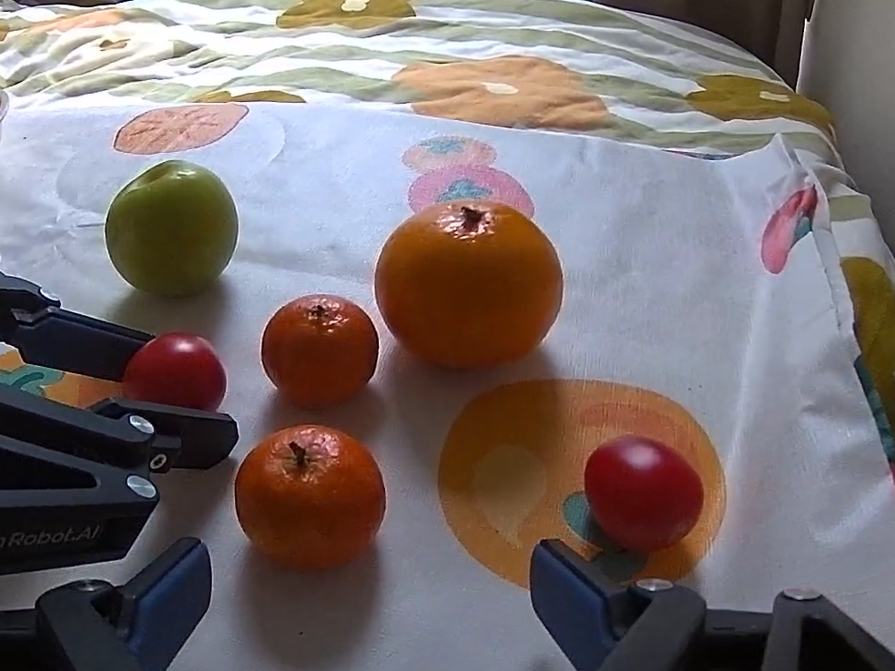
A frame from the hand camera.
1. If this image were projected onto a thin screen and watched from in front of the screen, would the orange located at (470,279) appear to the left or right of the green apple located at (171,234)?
right
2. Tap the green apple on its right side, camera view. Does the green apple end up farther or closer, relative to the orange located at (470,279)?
farther
